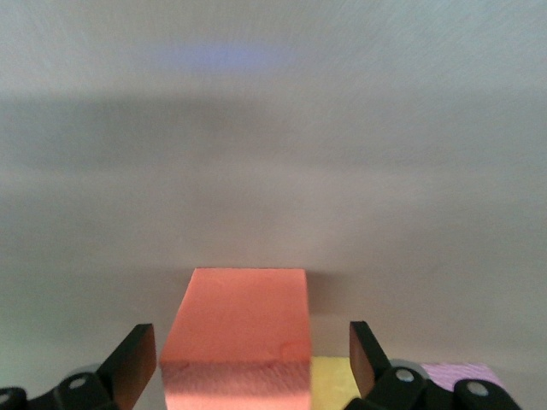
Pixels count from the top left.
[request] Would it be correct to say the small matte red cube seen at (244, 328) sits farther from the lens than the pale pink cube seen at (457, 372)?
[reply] no
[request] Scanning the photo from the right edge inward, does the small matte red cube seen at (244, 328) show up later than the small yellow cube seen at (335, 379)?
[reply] yes
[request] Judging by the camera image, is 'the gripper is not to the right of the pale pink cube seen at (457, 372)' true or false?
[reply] true
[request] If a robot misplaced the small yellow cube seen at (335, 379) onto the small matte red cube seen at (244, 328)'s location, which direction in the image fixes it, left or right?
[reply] right
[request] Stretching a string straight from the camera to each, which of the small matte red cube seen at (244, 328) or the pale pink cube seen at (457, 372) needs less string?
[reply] the small matte red cube
